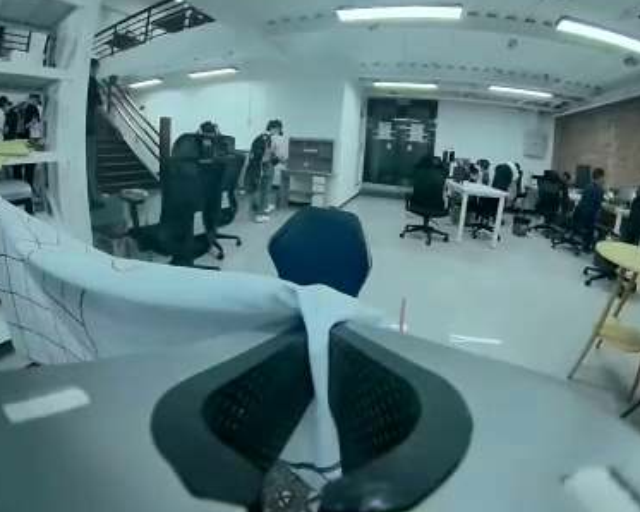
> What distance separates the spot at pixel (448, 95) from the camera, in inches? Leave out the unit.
156
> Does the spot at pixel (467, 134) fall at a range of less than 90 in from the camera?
No
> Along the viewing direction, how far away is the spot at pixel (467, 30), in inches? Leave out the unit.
78
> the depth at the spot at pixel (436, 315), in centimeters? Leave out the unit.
192
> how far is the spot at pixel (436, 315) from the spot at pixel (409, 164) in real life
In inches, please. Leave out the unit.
143
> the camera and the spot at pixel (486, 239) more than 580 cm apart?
No
